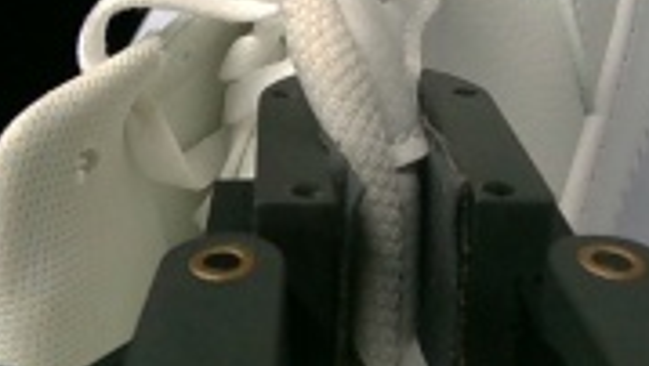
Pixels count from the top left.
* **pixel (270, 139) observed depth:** 9.2 cm
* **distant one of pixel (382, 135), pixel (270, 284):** Pixel (382, 135)
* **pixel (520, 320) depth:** 8.0 cm
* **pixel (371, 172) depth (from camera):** 9.0 cm
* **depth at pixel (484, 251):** 7.9 cm
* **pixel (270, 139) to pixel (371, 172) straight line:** 1.3 cm
